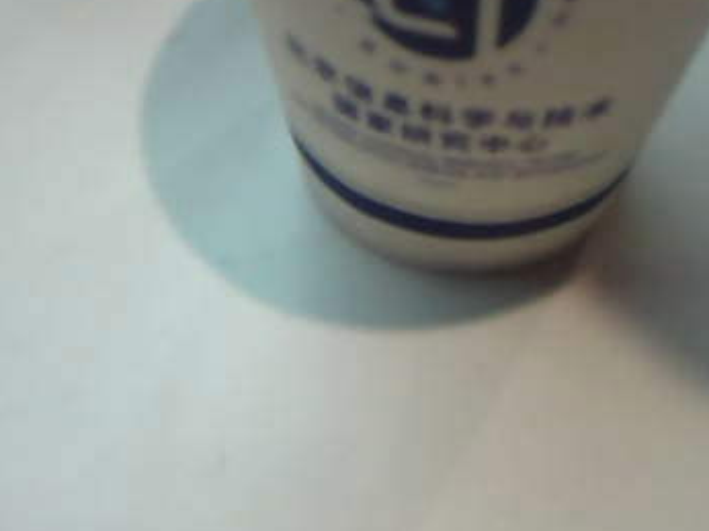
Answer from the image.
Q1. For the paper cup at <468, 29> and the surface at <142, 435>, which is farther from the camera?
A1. The surface at <142, 435> is more distant.

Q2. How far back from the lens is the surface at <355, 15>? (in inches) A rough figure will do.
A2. I'd estimate 4 in.

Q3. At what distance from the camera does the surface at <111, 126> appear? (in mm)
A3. The depth is 152 mm.

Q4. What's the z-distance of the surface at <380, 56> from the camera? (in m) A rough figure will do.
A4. Its depth is about 0.09 m.

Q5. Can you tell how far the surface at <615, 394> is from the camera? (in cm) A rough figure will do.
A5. About 13 cm from the camera.

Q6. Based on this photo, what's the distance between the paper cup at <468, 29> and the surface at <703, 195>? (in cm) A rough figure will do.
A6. approx 7 cm

